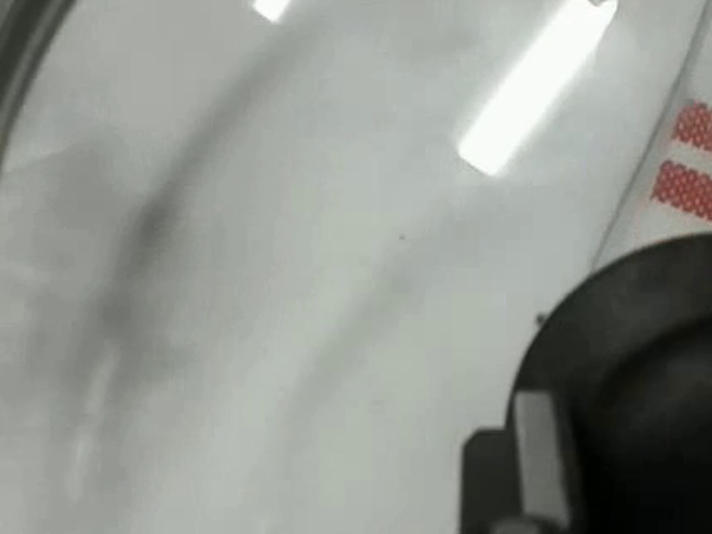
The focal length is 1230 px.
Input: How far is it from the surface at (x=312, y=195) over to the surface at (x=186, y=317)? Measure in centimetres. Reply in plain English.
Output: The real-world distance between the surface at (x=312, y=195) and the surface at (x=186, y=317) is approximately 3.9cm.
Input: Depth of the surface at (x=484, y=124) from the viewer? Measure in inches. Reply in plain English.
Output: The surface at (x=484, y=124) lies at roughly 10.8in from the camera.
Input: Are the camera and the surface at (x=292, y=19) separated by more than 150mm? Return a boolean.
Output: true
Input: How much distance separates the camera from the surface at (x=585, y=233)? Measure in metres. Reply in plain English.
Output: The camera sees the surface at (x=585, y=233) at a depth of 0.273m.
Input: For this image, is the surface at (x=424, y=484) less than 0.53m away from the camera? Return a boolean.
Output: true
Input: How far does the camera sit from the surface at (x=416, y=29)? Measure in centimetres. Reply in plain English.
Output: The distance from the camera to the surface at (x=416, y=29) is 27.7cm.
